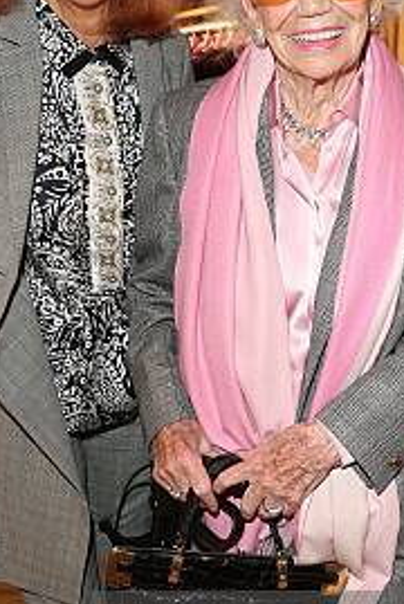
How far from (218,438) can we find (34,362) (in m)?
0.34

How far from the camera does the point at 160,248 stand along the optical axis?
1582mm

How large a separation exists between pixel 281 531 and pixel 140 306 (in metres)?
0.44

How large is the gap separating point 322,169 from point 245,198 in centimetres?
12

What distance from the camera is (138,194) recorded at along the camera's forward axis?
1617mm

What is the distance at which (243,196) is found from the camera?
1.43 meters

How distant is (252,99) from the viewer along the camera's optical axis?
1.49 meters

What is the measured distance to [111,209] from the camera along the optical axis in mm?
1664

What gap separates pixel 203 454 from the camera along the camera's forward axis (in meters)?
1.47

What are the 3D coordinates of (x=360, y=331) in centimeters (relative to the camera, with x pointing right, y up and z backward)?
(22, -4, -138)

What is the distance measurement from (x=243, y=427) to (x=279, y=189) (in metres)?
0.36

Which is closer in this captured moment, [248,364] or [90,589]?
[248,364]

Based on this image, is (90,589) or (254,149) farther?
(90,589)

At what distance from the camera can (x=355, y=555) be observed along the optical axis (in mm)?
1411

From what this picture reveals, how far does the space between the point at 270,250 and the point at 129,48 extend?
1.75 ft

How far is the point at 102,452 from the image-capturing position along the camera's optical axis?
5.88 feet

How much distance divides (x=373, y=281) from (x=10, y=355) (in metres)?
0.60

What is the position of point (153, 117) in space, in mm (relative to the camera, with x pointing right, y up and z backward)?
(-77, 289, -1594)

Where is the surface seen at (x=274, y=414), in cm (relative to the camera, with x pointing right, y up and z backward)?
(11, -17, -143)

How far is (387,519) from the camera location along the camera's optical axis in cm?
140
